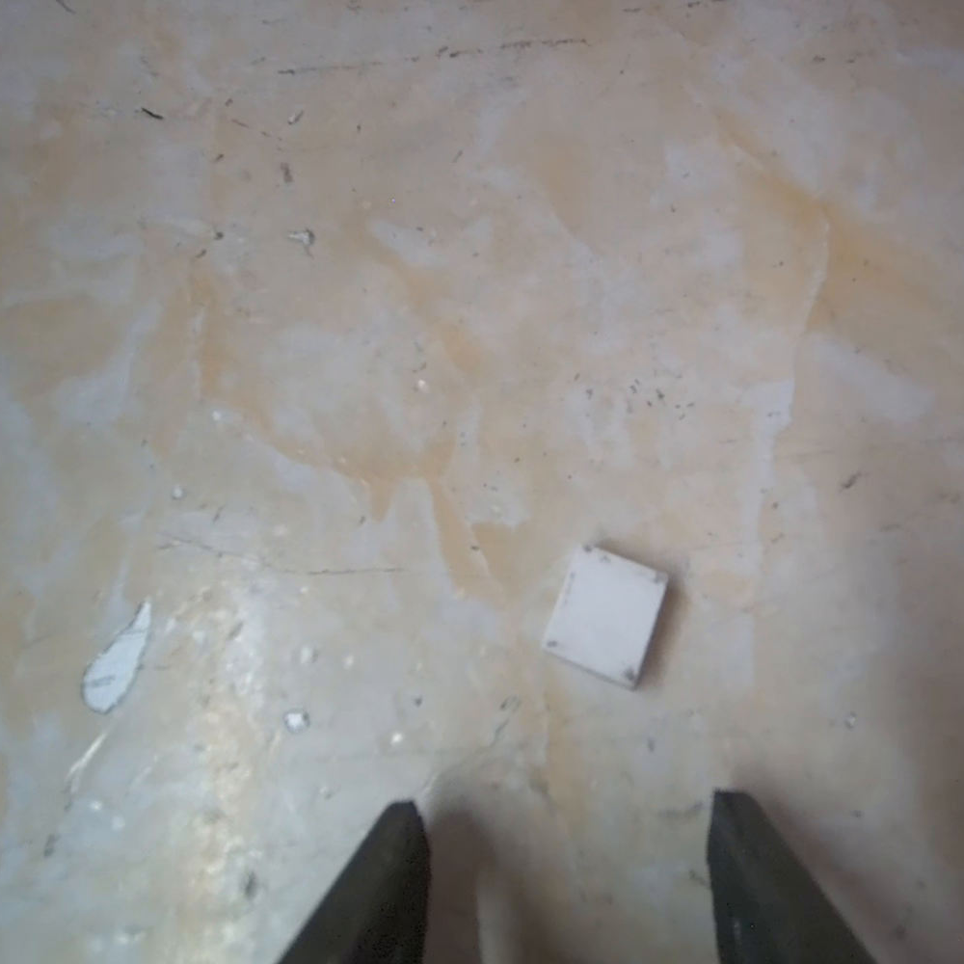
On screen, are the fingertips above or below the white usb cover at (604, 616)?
below
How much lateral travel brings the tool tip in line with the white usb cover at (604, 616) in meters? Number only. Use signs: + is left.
-0.006
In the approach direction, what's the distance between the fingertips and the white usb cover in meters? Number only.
0.027
